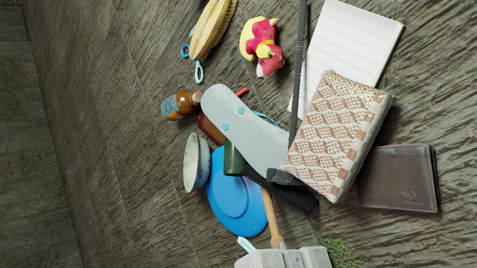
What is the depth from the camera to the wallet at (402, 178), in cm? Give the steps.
Edge pixels: (356, 178), (437, 178)
True span across the line of sight ≈ 11.9 cm
Apparent span = 437 - 356 = 81 px
Focal length ≈ 340 px
Depth = focal length * true span / apparent span = 340 * 11.9 / 81 = 50.0 cm
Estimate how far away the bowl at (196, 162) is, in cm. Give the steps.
Edge pixels: (193, 132), (190, 192)
True span across the line of sight ≈ 15.7 cm
Apparent span = sqrt((193 - 190)^2 + (192 - 132)^2) = 60 px
Depth = focal length * true span / apparent span = 340 * 15.7 / 60 = 89.0 cm
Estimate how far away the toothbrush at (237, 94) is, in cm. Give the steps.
Edge pixels: (198, 117), (248, 88)
True span across the line of sight ≈ 13.9 cm
Apparent span = sqrt((248 - 198)^2 + (117 - 88)^2) = 58 px
Depth = focal length * true span / apparent span = 340 * 13.9 / 58 = 81.5 cm
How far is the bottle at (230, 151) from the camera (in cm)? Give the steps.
Edge pixels: (238, 107), (239, 176)
True span across the line of sight ≈ 15.3 cm
Apparent span = sqrt((239 - 238)^2 + (176 - 107)^2) = 69 px
Depth = focal length * true span / apparent span = 340 * 15.3 / 69 = 75.4 cm
